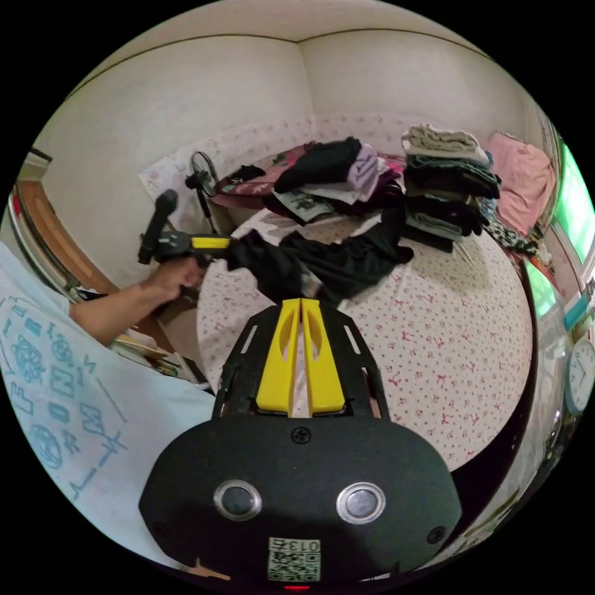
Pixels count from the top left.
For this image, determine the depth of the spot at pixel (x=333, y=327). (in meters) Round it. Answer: 0.09m.
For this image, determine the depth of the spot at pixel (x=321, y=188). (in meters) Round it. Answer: 0.54m.
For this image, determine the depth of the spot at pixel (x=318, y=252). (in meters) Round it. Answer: 0.50m.
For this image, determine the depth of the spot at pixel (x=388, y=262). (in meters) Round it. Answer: 0.45m.
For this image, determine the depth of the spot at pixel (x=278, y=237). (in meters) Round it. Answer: 0.63m.
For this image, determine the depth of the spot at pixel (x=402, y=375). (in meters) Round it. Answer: 0.29m.
